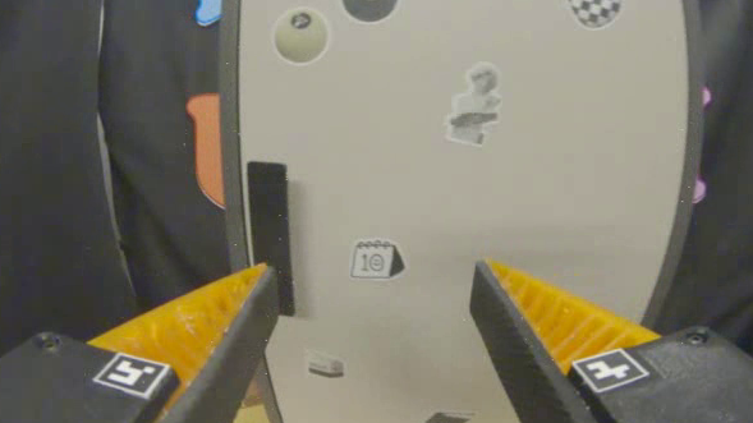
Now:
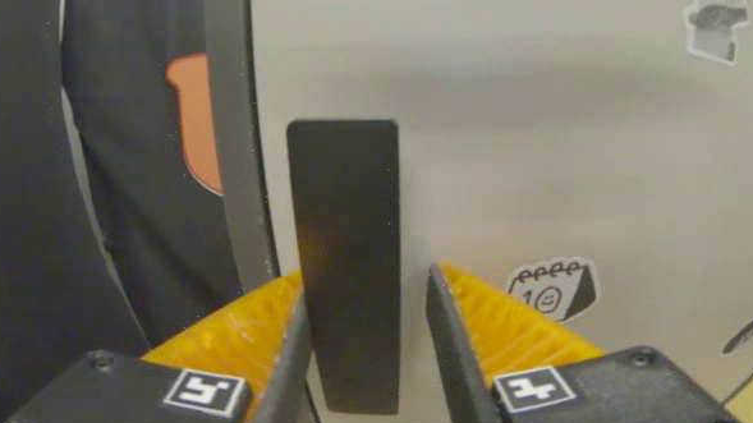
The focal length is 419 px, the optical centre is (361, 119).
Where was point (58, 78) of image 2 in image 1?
[94, 102]
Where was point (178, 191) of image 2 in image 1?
[188, 202]
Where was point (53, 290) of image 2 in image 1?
[71, 278]
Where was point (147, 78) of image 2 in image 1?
[170, 108]
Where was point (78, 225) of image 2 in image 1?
[100, 225]
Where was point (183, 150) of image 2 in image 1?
[196, 169]
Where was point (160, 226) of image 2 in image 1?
[170, 231]
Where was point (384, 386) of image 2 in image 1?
[282, 292]
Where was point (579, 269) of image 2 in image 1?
[387, 245]
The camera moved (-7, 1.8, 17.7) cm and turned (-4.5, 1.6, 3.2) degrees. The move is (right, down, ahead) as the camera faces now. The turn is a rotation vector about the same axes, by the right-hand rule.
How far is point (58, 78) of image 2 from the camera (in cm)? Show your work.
In image 1: (94, 102)
Lens distortion: too large to triangulate
Depth ≈ 75.5 cm
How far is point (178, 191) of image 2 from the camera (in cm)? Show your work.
In image 1: (188, 202)
Lens distortion: too large to triangulate
Depth ≈ 77.7 cm
